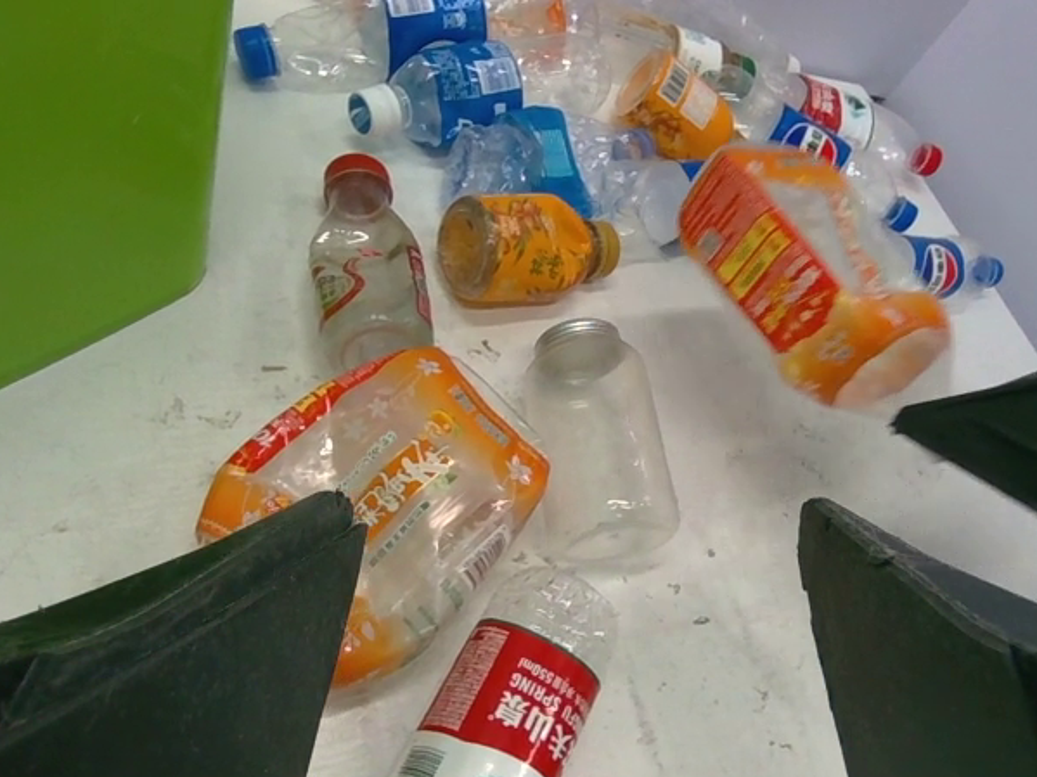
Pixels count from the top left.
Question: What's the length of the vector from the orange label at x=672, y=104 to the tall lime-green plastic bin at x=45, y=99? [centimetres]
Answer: Around 44.1cm.

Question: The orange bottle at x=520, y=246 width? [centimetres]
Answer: Something like 6.6cm.

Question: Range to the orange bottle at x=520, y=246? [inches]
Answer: Roughly 17.6in.

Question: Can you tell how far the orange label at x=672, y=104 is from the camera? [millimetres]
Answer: The depth is 589mm.

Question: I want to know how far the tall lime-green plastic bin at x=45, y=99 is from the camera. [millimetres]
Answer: Depth: 250mm.

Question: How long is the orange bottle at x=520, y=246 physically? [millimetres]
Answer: Around 121mm, longest side.

